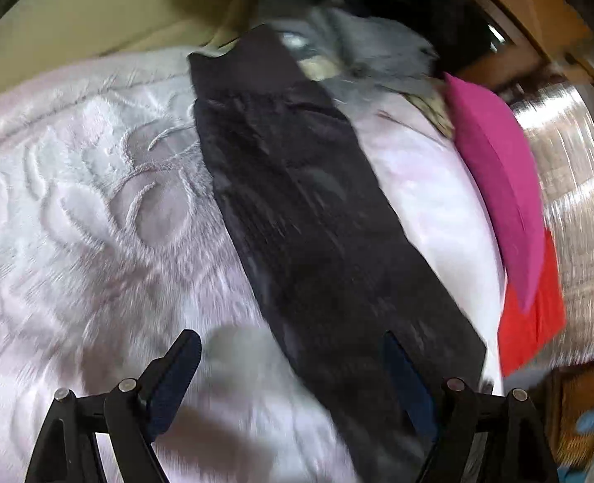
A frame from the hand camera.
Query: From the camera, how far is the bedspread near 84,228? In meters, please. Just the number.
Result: 0.088
